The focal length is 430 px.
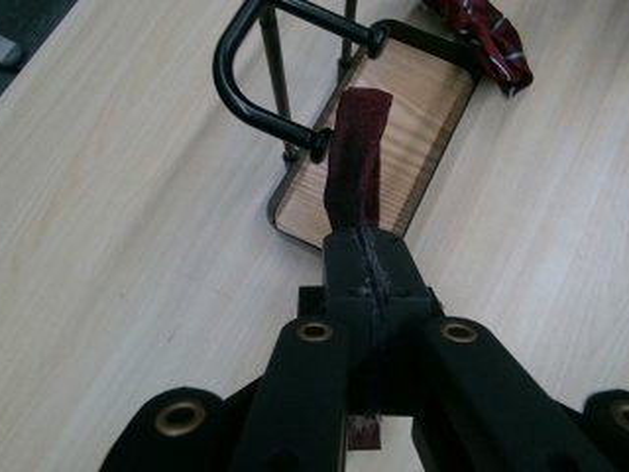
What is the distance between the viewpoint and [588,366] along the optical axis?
29.7 centimetres

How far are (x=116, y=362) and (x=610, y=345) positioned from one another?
36.0 centimetres

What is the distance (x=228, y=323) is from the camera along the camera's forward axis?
1.050 ft

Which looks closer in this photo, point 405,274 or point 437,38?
point 405,274

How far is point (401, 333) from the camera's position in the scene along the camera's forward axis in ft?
0.273

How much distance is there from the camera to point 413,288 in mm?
86

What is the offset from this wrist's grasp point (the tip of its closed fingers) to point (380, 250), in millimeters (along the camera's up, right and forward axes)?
(4, 5, -3)

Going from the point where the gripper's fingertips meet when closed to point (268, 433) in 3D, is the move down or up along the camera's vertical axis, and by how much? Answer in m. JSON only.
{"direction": "down", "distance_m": 0.017}

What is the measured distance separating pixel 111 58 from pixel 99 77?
22mm

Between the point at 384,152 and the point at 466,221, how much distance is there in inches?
3.30

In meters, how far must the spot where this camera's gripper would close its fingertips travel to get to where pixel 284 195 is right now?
0.225

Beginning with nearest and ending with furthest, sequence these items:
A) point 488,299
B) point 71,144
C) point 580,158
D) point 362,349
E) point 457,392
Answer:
point 457,392 → point 362,349 → point 488,299 → point 580,158 → point 71,144

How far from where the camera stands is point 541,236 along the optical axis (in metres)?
0.322

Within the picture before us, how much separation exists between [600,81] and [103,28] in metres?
0.444

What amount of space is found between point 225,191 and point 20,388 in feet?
0.692

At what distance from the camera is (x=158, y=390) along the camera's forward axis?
0.312 m

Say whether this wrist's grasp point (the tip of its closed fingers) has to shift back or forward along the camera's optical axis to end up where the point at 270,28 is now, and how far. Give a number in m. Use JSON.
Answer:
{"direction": "forward", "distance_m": 0.074}

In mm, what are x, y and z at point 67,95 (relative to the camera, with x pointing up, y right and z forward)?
(125, -219, 381)

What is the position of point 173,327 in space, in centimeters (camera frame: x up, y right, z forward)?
(-6.9, -10.5, 32.2)

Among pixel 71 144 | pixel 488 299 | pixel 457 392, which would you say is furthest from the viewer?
pixel 71 144

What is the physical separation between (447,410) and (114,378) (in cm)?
31.2

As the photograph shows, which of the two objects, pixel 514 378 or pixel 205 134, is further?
pixel 205 134

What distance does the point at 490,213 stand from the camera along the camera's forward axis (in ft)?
1.081

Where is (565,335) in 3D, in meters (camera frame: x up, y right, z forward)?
(-0.072, 0.181, 0.303)

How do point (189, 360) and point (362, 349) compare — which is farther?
point (189, 360)

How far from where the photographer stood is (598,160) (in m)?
0.335

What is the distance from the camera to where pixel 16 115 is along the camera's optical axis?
38.0 centimetres
